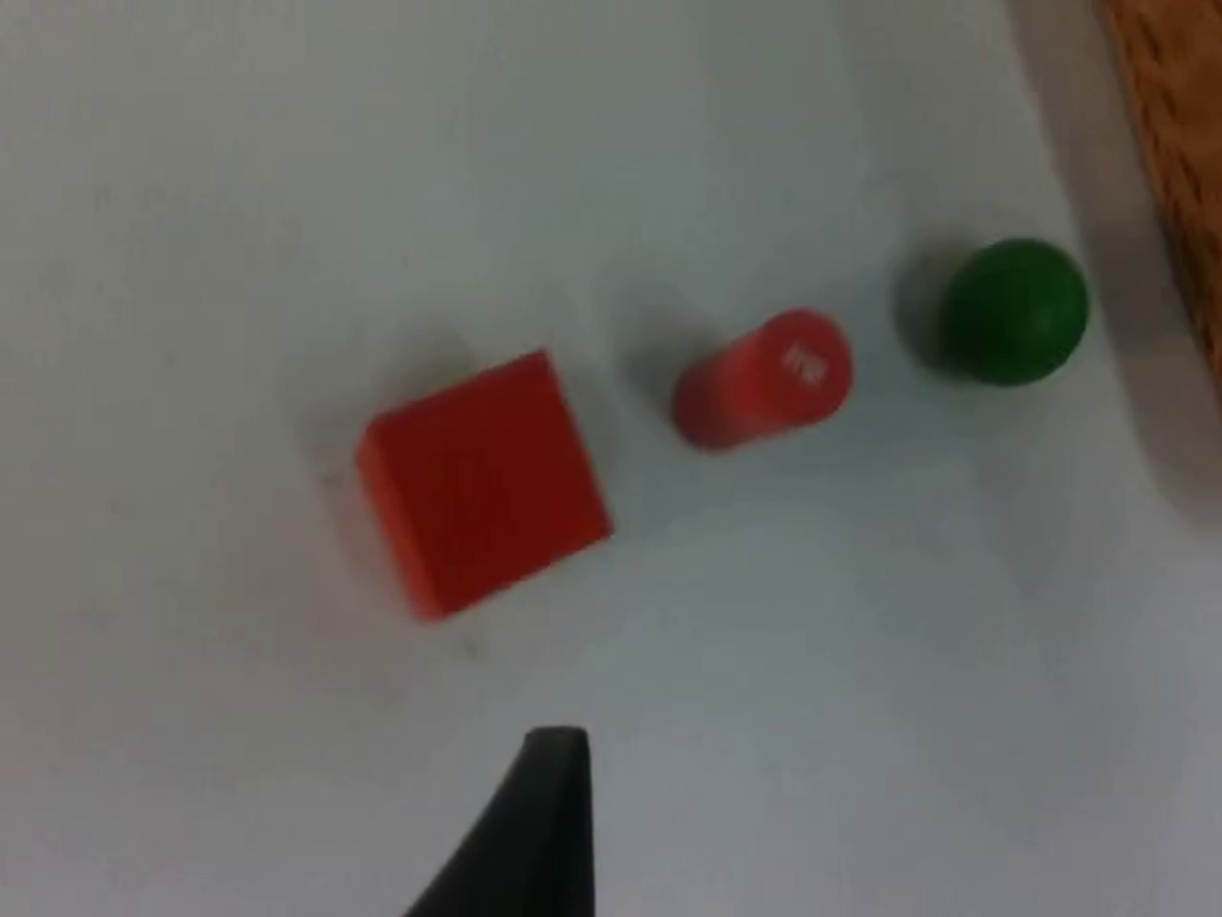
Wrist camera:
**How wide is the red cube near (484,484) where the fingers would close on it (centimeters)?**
5.5 centimeters

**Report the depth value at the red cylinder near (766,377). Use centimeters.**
28.5 centimeters

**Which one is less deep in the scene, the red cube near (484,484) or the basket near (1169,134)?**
the red cube

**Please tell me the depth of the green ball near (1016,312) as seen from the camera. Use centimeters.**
35.0 centimeters

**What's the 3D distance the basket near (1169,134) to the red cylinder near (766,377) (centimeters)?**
20.7 centimeters

